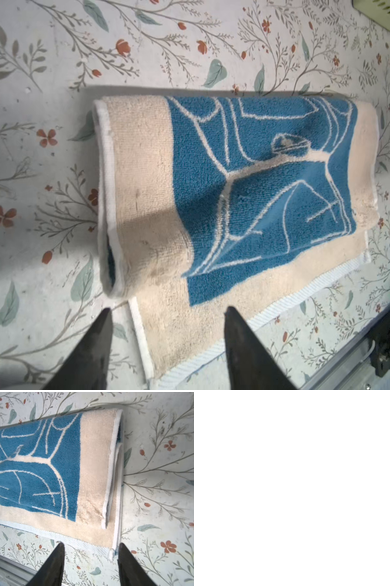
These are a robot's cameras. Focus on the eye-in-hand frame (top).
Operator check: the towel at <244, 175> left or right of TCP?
right
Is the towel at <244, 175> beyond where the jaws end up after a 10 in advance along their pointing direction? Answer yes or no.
no
